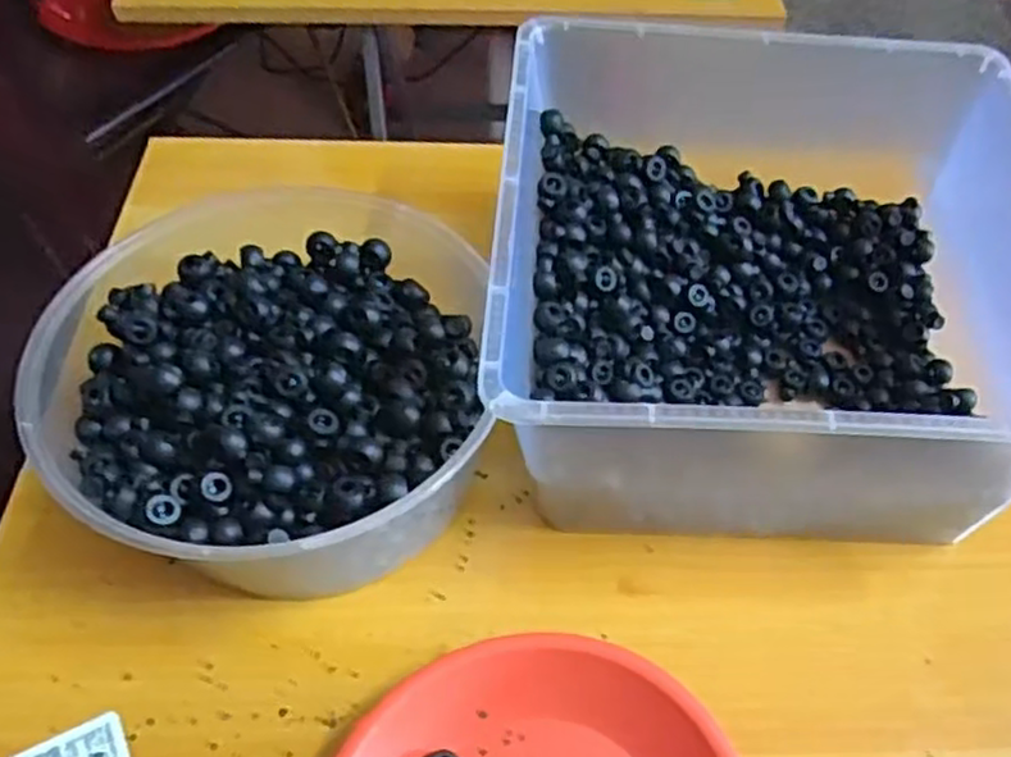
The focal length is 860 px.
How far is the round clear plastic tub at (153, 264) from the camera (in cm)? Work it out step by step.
Edge pixels: (16, 420), (495, 420)
True size ≈ 26.2 cm
Size in pixels = 495 - 16 = 479 px
Depth = focal length * true size / size in pixels = 860 * 26.2 / 479 = 47.0 cm
